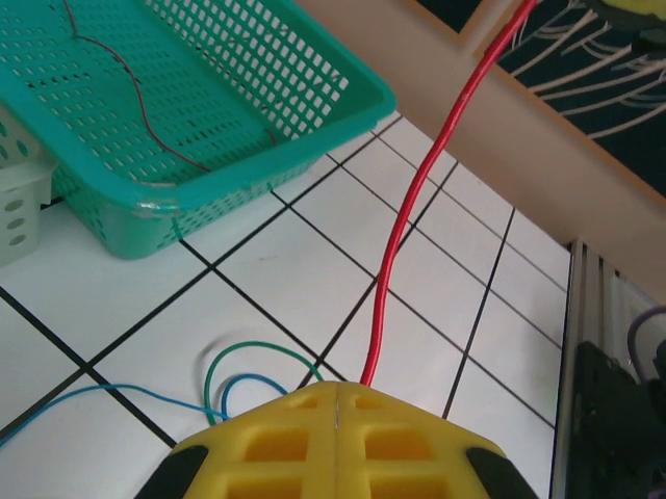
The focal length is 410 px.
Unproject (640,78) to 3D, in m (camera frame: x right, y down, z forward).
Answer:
(0.360, -0.202, 0.474)

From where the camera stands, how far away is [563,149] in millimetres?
548

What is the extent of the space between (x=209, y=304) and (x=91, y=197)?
9.7cm

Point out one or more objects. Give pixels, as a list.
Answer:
- red cable (401,219)
- green cable (253,343)
- blue cable (104,387)

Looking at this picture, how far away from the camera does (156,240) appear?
9.67 inches

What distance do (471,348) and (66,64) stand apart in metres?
0.417

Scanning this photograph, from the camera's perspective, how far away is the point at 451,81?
1.878 feet

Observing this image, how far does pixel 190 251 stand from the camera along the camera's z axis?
28.9 cm

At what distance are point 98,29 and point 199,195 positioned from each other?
0.307 metres

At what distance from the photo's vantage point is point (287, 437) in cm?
7.1

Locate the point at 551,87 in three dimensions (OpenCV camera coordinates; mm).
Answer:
(281, -210, 521)

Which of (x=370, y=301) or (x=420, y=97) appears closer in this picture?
(x=370, y=301)

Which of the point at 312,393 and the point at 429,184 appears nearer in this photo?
the point at 312,393

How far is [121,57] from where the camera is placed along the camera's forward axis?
0.363 m

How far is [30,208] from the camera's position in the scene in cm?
20.6

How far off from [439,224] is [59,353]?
0.365m

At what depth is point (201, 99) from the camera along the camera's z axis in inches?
15.17

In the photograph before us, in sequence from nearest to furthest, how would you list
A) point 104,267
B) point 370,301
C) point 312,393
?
1. point 312,393
2. point 104,267
3. point 370,301
